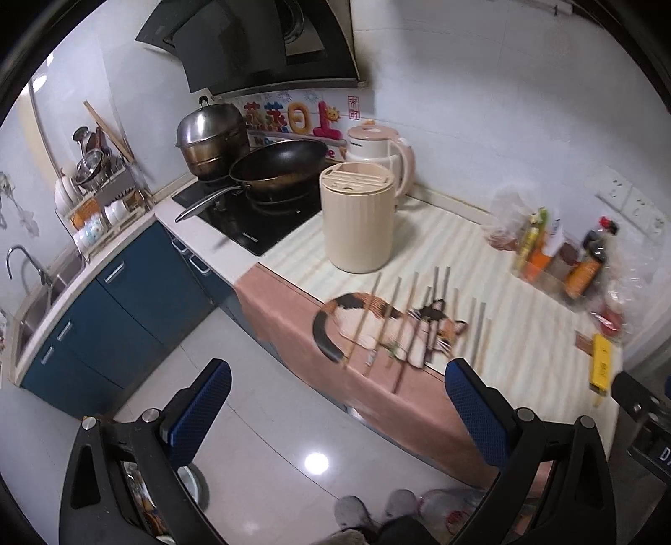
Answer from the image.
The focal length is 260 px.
| proximity winner the surface at [420, 410] vs the surface at [295, 168] | surface at [420, 410] |
| the surface at [436, 478] z-depth (mm) | 826 |
| line length the surface at [399, 477] to the surface at [154, 400] (mm) | 1381 |
